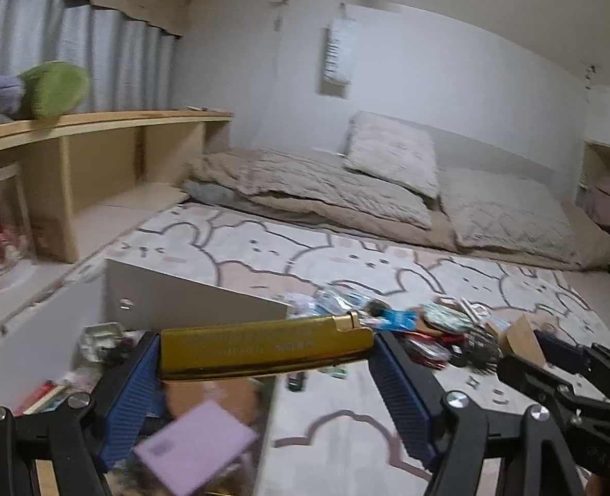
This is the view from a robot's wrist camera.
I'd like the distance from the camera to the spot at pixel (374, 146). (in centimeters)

About 112.8 centimeters

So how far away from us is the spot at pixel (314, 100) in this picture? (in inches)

About 50.8 inches

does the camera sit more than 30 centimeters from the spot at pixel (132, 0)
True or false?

True

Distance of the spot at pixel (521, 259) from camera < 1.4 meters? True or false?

True

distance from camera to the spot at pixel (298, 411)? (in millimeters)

About 359 millimeters

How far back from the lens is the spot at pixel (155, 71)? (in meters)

About 1.075 meters

